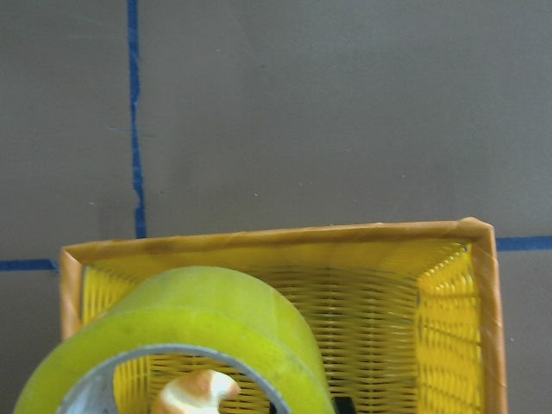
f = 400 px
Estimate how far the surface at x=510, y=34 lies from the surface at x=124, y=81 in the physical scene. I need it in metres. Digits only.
0.316

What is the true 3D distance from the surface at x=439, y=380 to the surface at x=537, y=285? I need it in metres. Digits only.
0.101

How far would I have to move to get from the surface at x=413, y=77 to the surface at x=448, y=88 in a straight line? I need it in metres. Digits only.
0.028

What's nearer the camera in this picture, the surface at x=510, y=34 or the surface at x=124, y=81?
surface at x=510, y=34

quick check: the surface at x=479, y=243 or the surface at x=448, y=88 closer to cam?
surface at x=479, y=243

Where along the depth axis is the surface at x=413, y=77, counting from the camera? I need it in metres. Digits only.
0.311

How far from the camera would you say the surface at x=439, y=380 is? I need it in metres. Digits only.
0.275

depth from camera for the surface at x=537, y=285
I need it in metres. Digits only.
0.290

